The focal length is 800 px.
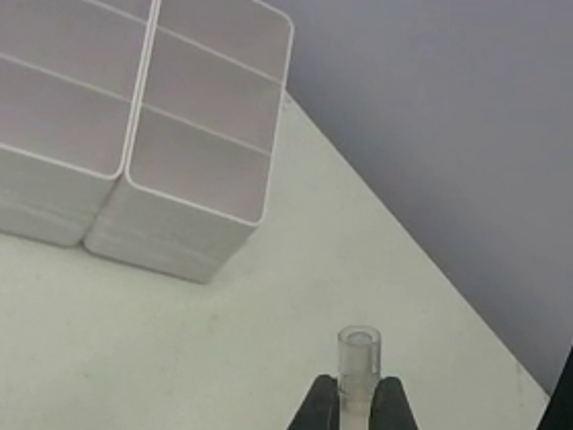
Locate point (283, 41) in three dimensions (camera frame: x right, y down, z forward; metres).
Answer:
(0.000, -0.119, 0.578)

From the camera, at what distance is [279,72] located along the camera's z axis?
1.869 feet

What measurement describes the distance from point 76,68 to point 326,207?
0.261 m

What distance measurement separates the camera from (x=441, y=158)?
2.476ft

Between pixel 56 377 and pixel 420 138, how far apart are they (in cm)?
42.8

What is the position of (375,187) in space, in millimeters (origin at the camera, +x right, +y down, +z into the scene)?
(91, -27, 807)

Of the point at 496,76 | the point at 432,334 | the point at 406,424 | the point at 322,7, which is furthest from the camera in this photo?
the point at 322,7

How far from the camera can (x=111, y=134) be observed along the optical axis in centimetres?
50.1

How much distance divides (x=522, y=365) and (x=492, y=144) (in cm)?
21.6

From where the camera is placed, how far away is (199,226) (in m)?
0.521

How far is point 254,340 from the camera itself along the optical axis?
55.6 cm

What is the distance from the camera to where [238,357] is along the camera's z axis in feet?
1.772

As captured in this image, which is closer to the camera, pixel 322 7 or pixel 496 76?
pixel 496 76

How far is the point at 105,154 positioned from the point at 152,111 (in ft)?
0.129

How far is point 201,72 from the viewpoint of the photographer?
543mm

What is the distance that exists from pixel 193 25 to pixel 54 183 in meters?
0.148

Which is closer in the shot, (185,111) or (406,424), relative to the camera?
(406,424)

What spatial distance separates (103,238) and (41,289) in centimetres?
5.0

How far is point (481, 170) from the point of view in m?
0.732

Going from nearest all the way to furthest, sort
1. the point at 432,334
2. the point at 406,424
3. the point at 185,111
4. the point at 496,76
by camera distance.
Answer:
the point at 406,424
the point at 185,111
the point at 432,334
the point at 496,76

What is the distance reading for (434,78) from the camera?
0.741 m

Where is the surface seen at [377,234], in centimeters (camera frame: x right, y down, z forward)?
(8.2, 1.8, 71.2)

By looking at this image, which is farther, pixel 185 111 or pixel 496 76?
pixel 496 76
